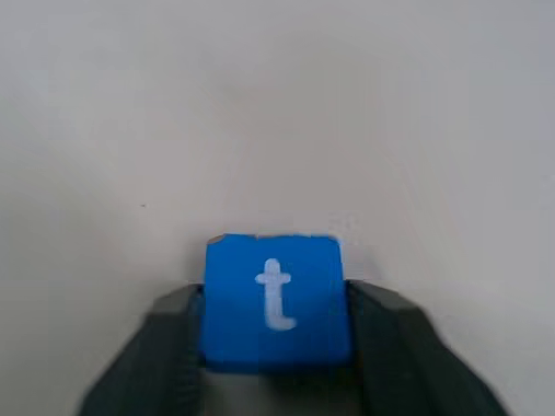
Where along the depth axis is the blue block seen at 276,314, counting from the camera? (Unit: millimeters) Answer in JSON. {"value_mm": 94}
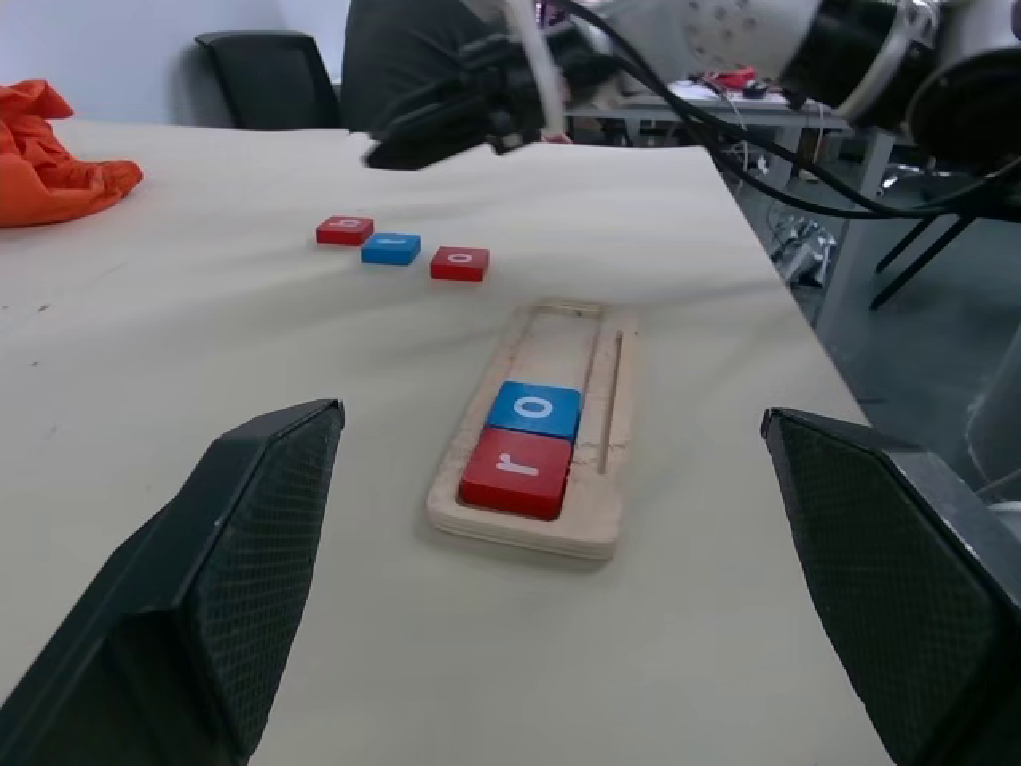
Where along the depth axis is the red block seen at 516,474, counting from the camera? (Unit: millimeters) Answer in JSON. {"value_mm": 186}
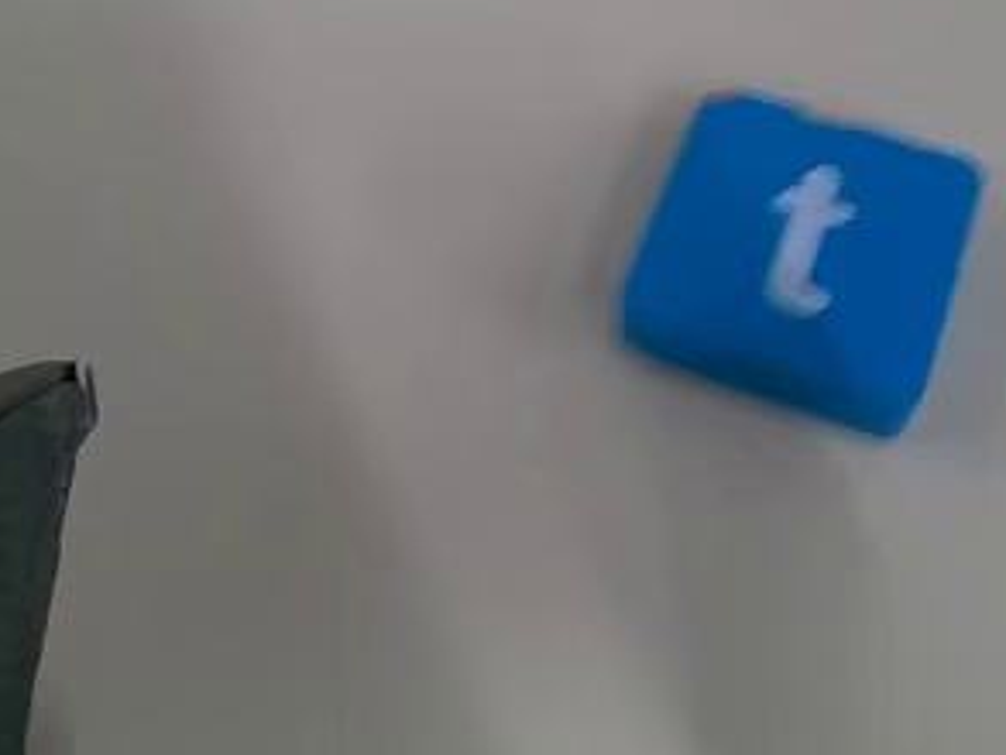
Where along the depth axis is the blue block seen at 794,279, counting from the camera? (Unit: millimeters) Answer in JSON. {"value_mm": 139}
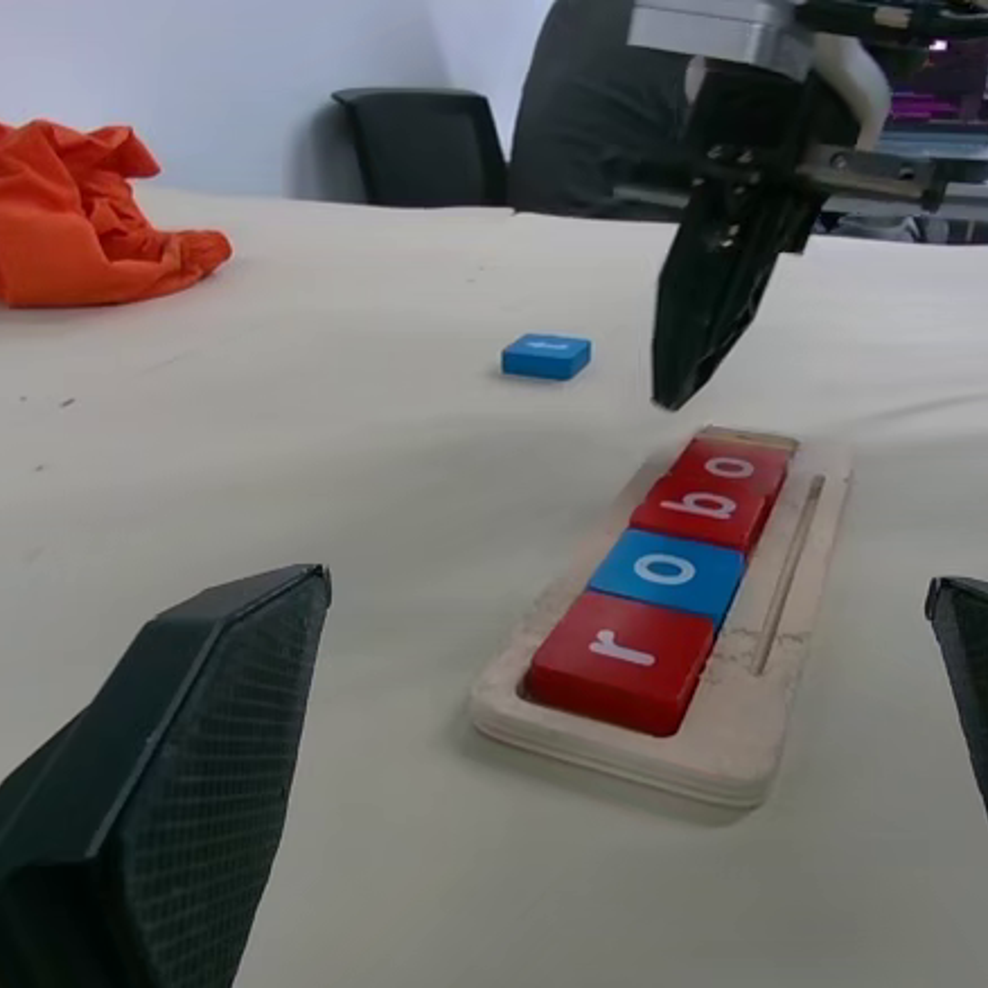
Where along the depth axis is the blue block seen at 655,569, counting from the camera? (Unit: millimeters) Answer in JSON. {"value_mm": 202}
